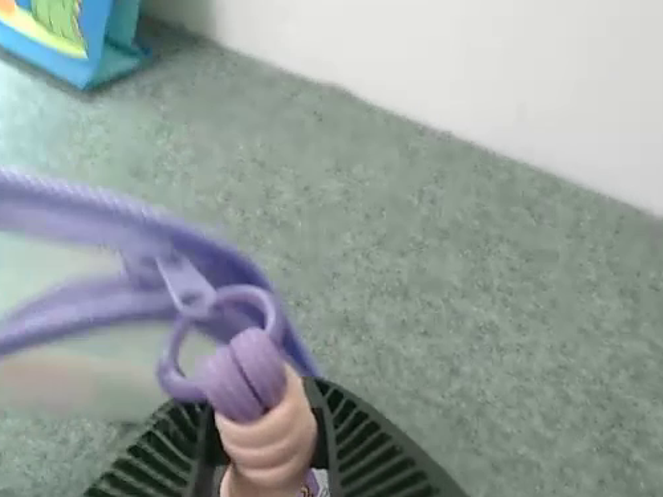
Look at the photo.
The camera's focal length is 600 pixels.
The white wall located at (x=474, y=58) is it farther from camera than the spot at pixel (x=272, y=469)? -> Yep.
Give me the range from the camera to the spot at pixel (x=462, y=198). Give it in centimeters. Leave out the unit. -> 44
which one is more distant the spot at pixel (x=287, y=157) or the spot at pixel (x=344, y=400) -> spot at pixel (x=287, y=157)
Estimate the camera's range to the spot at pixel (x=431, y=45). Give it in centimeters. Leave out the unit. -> 47
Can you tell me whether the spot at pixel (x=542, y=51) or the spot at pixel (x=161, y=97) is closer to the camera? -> spot at pixel (x=542, y=51)
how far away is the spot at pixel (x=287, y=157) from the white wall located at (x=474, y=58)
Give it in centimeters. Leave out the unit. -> 16
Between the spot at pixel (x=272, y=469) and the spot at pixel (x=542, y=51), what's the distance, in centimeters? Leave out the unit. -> 41
